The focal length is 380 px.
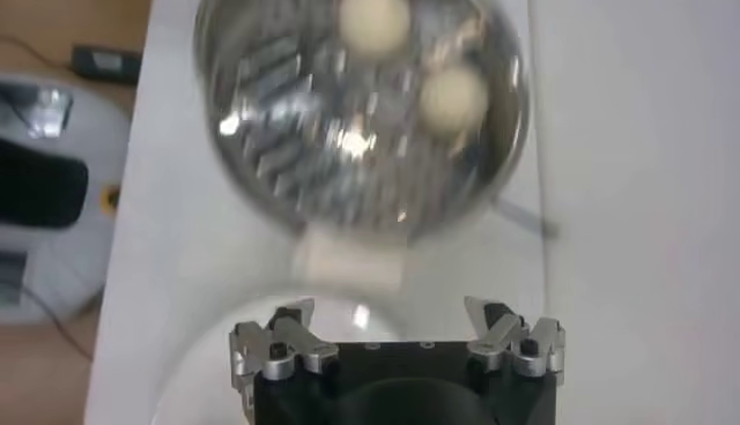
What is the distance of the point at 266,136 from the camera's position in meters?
0.358

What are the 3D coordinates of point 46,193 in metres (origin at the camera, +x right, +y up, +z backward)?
(-0.695, 0.056, -0.803)

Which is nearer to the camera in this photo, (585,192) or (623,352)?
(623,352)

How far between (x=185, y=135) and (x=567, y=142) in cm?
55.9

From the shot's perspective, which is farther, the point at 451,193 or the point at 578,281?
the point at 578,281

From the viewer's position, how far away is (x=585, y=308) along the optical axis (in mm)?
520

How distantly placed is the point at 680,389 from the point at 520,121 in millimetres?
358

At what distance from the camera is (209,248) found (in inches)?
18.25

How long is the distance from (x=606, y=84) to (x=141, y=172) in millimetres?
663

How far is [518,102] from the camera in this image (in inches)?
14.41

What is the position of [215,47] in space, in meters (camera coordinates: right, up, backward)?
(-0.139, 0.152, -0.334)

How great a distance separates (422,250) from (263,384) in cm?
41.3

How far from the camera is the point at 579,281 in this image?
20.97 inches

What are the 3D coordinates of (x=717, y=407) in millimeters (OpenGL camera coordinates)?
(373, -203, -409)

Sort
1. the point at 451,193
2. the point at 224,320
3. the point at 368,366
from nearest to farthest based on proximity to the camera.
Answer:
the point at 368,366
the point at 451,193
the point at 224,320

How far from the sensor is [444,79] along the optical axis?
0.394m

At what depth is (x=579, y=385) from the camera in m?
0.511

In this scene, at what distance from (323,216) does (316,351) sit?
21.8 centimetres

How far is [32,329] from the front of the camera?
0.978 meters

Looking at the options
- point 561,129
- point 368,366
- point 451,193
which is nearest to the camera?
point 368,366

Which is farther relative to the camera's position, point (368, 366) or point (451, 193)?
point (451, 193)

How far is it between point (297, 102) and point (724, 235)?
526 mm

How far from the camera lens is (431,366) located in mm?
154
